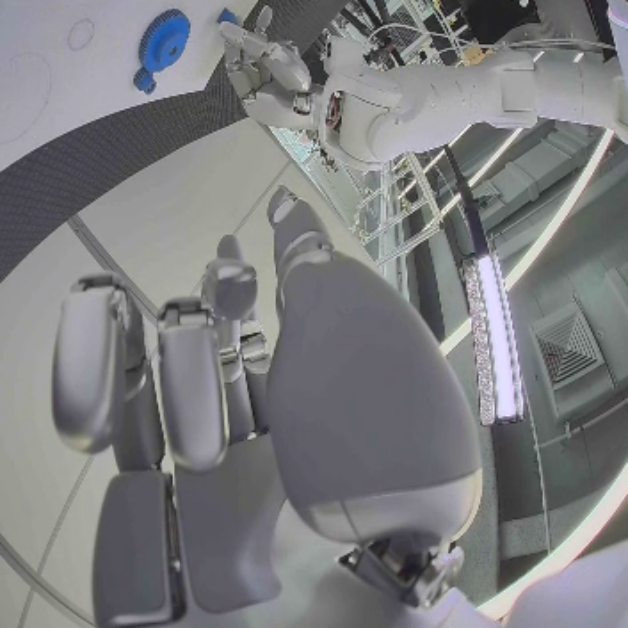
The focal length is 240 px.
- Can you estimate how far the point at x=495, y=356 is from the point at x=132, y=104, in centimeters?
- 81.6 cm
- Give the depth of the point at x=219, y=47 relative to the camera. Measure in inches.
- 9.8 in
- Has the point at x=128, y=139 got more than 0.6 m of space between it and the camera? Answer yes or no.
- no
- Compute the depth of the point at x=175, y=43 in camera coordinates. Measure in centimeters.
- 15.8 cm
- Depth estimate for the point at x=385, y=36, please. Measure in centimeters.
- 54.8 cm
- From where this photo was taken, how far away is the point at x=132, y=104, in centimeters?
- 19.7 cm
